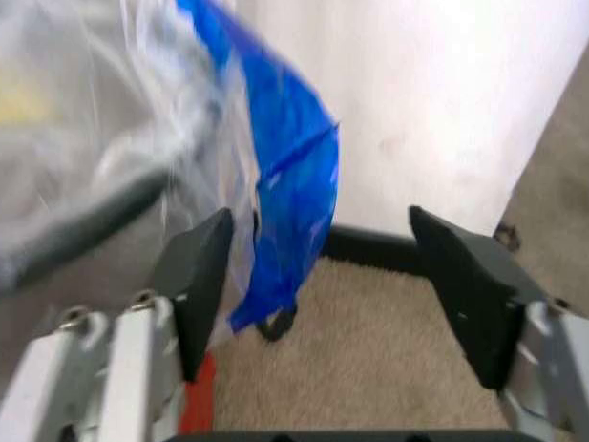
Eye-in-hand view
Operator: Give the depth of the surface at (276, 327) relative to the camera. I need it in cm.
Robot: 41 centimetres.
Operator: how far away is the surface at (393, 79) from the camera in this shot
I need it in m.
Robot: 0.36 metres.
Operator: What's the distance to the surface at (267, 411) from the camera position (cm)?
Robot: 34 centimetres.
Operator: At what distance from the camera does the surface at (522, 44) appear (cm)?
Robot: 34 centimetres.
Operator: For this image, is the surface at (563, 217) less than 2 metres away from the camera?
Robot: Yes.
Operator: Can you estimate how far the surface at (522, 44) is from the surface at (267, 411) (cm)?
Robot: 41 centimetres.
